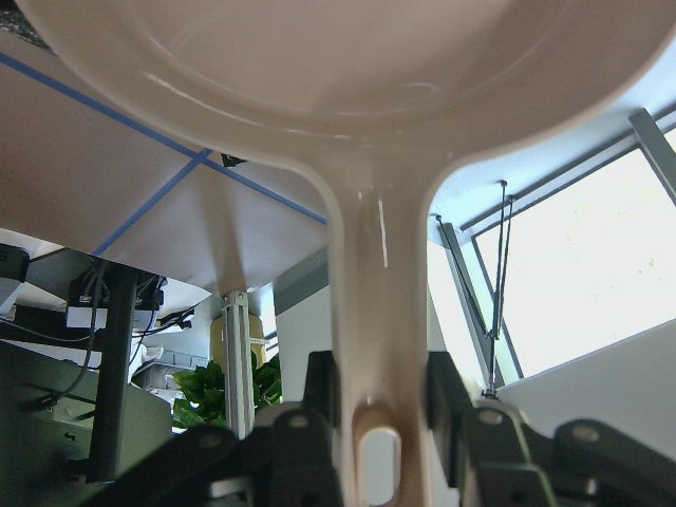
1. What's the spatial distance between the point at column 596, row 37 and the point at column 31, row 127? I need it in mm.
My estimate is 481 mm.
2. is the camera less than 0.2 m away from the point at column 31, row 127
no
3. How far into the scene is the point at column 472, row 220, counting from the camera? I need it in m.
Close to 2.215 m.
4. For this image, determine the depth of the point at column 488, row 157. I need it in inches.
5.9 in, roughly.
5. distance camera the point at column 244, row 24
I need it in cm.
It's about 18.7 cm away.
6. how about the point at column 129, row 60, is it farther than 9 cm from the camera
yes
